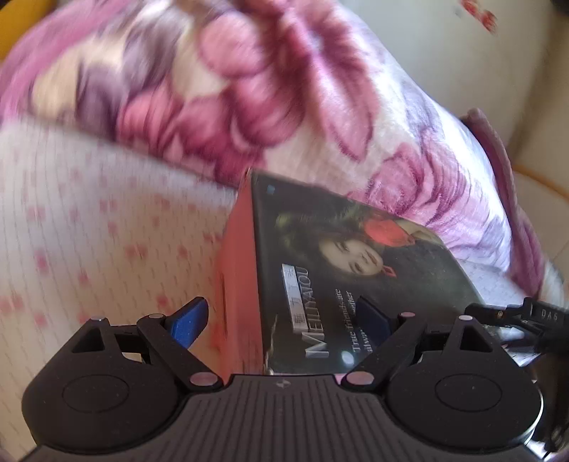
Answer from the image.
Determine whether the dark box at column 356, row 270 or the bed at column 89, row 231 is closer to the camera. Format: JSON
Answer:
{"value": "dark box"}
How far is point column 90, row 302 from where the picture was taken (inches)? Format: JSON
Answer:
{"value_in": 7.4}
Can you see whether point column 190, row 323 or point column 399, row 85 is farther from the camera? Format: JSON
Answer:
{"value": "point column 399, row 85"}
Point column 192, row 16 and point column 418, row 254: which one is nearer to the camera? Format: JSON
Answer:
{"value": "point column 418, row 254"}
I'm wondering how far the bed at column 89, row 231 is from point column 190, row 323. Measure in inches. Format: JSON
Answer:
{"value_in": 8.9}
